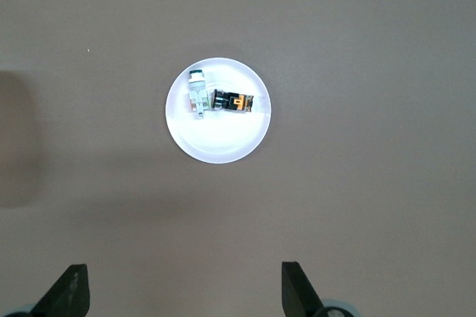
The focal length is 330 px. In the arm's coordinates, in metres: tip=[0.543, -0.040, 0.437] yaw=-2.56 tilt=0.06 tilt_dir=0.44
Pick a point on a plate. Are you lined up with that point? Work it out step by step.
Plate: at (226, 136)
Going straight down, the gripper lands at: (211, 156)
Gap right in the picture ≈ 0.027 m
Gap up in the picture ≈ 0.037 m
Picture right, in the arm's axes = (cos(yaw), sin(yaw)) = (cos(-2.56), sin(-2.56)) = (-0.836, -0.549)
Picture up, in the arm's axes = (-sin(yaw), cos(yaw)) = (0.549, -0.836)
Move = gap right × picture right + gap up × picture up = 0.027 × (-0.836, -0.549) + 0.037 × (0.549, -0.836) = (-0.002, -0.046) m
New position = tip + move = (0.543, -0.040) + (-0.002, -0.046) = (0.541, -0.086) m
Length of the move = √((-0.002)² + (-0.046)²) = 0.046 m
Lined up (within 0.02 m)? 0.046 ≥ 0.02, so no
